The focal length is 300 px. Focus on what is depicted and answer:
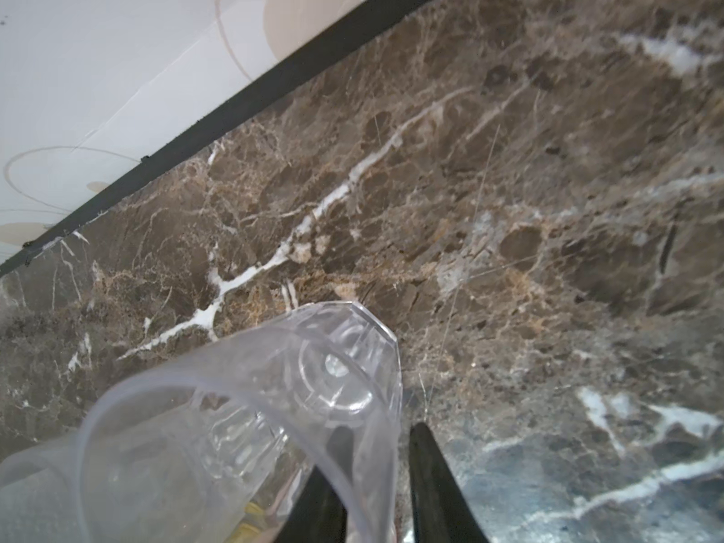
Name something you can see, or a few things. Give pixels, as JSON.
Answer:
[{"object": "short clear faceted tumbler", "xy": [252, 423]}]

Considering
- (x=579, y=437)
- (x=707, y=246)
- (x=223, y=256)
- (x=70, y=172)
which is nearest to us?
(x=707, y=246)

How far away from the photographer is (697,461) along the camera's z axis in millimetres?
105

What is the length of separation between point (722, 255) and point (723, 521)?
0.297 ft

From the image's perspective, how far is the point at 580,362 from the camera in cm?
11.8

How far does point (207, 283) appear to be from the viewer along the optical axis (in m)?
0.201

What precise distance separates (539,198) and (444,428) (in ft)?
0.348

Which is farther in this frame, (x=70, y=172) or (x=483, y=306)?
(x=70, y=172)

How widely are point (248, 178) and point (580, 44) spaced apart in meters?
0.168

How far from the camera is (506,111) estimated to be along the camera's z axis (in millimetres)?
124

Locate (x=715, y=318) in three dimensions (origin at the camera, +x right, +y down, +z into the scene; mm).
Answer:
(126, 16, 100)

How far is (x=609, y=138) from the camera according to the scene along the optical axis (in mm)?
109

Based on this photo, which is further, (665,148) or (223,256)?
(223,256)

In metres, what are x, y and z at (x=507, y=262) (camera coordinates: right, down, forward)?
(0.063, -0.004, 0.127)

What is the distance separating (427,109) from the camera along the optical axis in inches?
5.39

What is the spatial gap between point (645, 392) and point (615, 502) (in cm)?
4.5

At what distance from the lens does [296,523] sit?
62 millimetres

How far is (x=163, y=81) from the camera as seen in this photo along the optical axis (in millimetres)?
191
